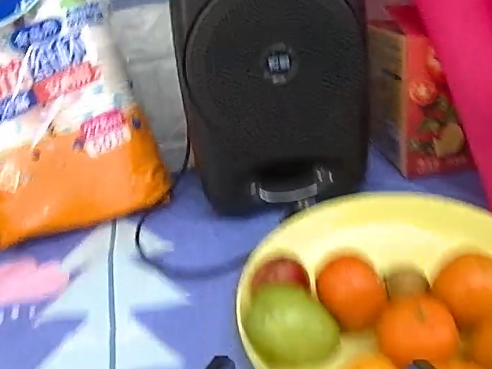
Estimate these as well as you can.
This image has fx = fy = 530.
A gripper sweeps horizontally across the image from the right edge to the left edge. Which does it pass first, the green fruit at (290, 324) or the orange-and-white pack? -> the green fruit
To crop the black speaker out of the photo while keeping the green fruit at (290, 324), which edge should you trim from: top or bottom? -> top
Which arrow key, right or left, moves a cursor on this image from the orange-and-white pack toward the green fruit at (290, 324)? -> right
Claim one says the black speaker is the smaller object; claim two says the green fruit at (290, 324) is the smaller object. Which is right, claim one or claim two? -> claim two
